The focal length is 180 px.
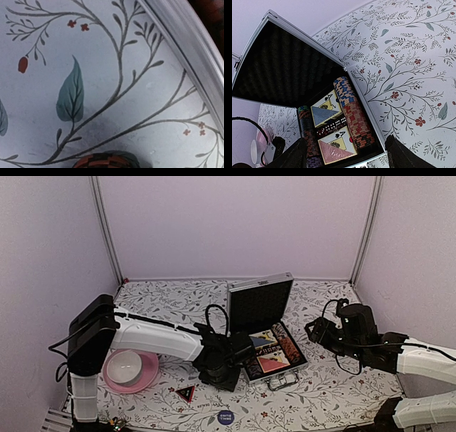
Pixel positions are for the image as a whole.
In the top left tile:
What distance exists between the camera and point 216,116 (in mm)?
81

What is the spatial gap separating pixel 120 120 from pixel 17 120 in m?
0.056

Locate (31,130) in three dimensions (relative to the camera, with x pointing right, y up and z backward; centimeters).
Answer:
(-4.4, -2.5, -8.7)

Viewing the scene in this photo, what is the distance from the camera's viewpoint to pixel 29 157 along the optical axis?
0.090m

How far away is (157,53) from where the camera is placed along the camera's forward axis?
0.083 metres

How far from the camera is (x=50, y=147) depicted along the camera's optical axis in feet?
0.292

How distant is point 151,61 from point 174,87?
0.058ft

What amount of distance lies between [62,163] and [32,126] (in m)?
0.027

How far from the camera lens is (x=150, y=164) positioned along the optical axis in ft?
0.302

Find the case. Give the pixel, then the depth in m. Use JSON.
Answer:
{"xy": [198, 65], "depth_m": 0.065}

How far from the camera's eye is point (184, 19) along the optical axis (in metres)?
0.051

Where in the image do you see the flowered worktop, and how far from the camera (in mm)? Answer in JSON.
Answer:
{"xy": [34, 33], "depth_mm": 80}

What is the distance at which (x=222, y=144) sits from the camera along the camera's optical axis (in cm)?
9.2

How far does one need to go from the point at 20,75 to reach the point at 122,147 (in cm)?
6.5

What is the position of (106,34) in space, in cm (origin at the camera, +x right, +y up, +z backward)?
(-0.3, 2.3, -8.1)

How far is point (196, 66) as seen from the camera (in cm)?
6.9
